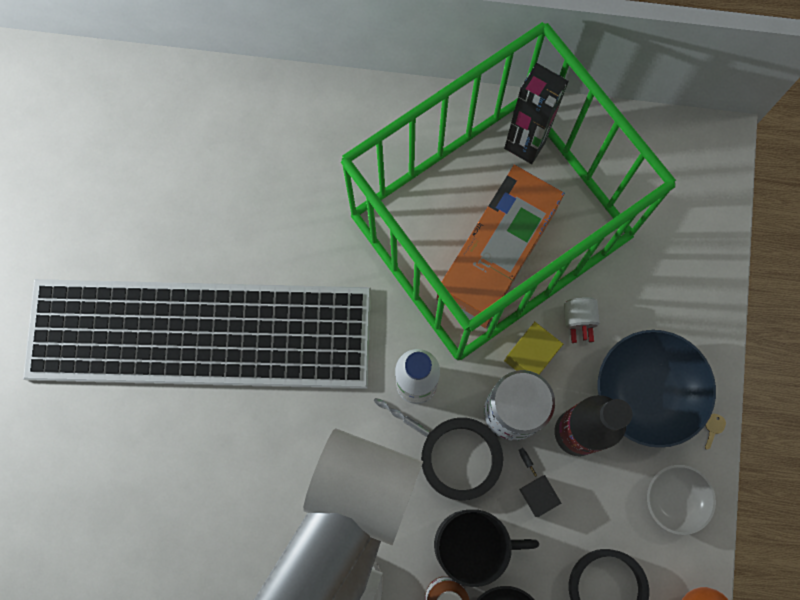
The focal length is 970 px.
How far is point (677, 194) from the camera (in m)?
1.28
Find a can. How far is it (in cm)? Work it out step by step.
Location: (519, 405)
Edge pixels: (496, 383), (541, 427)
Apparent span = sqrt((541 - 496)^2 + (427 - 383)^2) = 63 px
Real span ≈ 7.1 cm
Distance from the camera = focal length * real span / apparent span = 970 * 7.1 / 63 = 109.3 cm
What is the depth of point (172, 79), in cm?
132.1
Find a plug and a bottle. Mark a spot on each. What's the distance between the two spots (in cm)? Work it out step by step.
Plug: at (581, 317), depth ≈ 120.7 cm
Bottle: at (417, 376), depth ≈ 107.4 cm
Offset across the image ≈ 21.6 cm
Depth offset = 120.7 - 107.4 = 13.3 cm
Distance = sqrt(offset across the image^2 + depth offset^2) = sqrt(21.6^2 + 13.3^2) = 25.4 cm
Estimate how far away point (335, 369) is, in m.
1.22
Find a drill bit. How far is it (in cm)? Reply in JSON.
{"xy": [405, 419], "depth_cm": 121.1}
